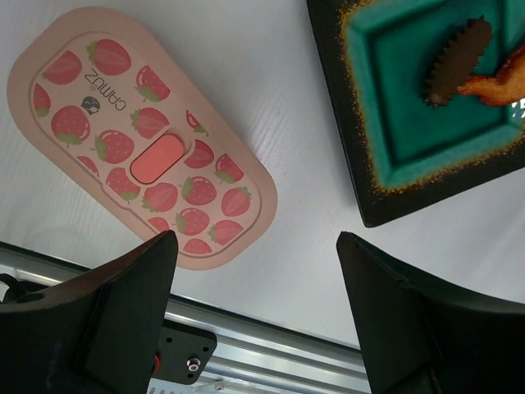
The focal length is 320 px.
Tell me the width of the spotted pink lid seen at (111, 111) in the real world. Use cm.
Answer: 10.1 cm
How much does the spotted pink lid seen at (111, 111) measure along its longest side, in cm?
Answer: 18.9 cm
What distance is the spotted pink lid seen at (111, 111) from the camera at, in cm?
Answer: 20.2 cm
